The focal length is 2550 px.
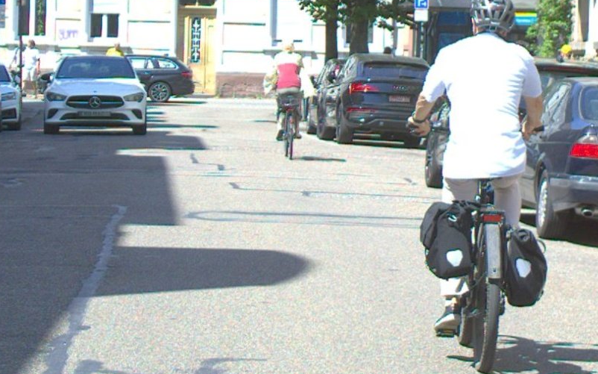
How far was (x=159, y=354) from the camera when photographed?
42.8 ft

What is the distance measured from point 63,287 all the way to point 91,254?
241 centimetres

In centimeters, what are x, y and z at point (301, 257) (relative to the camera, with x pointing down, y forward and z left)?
(52, 1888, -2)

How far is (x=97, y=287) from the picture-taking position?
1645 cm

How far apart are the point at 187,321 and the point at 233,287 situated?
2079mm

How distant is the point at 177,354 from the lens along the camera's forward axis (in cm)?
1298

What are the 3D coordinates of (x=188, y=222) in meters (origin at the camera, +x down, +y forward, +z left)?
(0.32, 22.60, 0.98)

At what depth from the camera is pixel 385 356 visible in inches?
517

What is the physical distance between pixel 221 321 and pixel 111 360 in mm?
1900

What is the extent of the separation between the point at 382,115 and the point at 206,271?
2695cm

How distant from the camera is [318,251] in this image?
19.7 meters

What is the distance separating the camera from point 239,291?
16259mm

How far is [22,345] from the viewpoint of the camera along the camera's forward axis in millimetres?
13303

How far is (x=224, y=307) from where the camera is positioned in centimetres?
1521

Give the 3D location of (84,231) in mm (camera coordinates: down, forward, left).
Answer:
(361, 21225, 1779)

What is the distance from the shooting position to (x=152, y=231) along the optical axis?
21388 millimetres
